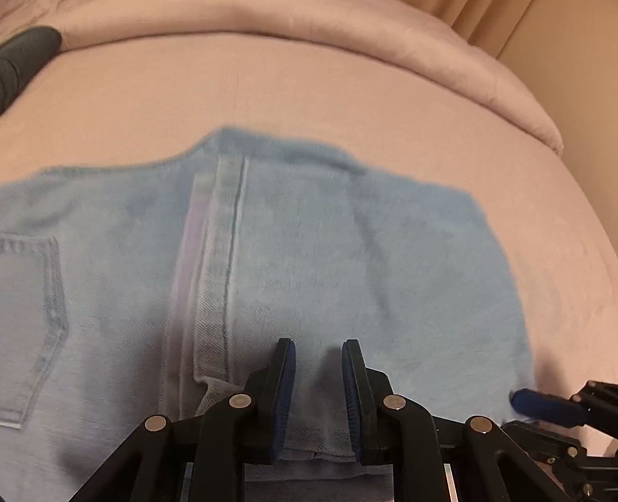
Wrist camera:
the pink bed at x=279, y=87 camera depth (m): 0.259
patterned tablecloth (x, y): not visible
